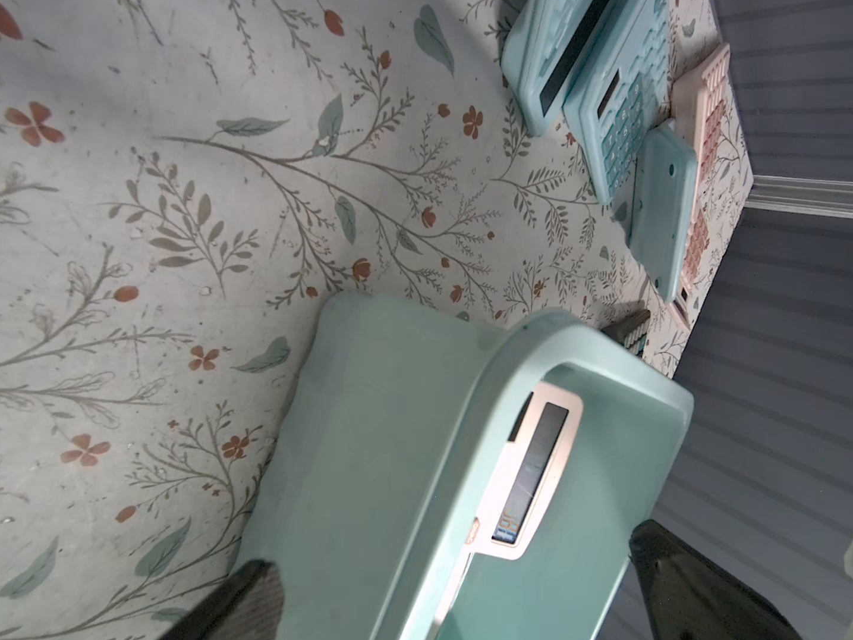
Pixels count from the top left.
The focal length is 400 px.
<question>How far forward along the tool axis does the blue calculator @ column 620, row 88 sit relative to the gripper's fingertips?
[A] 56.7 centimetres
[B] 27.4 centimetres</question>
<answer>[B] 27.4 centimetres</answer>
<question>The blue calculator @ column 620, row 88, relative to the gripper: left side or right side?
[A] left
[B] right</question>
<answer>[B] right</answer>
